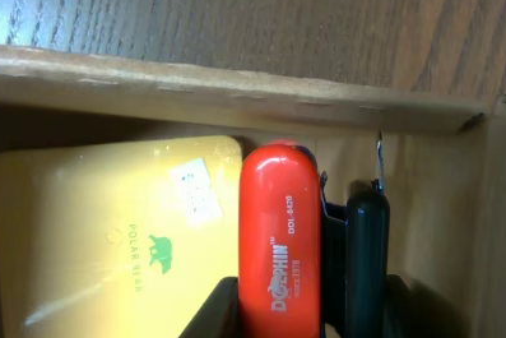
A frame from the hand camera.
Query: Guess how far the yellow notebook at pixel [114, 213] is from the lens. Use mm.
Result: 139mm
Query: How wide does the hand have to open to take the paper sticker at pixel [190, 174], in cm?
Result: 1.1cm
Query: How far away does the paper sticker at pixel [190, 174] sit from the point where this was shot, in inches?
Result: 5.7in
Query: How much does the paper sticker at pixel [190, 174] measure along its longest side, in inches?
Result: 0.8in
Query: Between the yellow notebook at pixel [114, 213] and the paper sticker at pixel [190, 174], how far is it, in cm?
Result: 2.8cm
